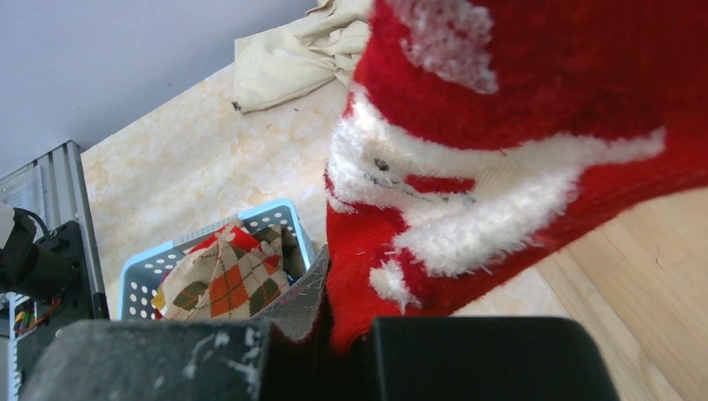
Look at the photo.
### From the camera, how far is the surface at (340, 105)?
Depth: 56.7 centimetres.

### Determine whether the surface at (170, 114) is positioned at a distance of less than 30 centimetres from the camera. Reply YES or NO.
NO

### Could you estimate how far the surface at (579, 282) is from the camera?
The camera is 31.8 centimetres from the surface at (579, 282).

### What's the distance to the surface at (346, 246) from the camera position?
I'd say 9.6 centimetres.

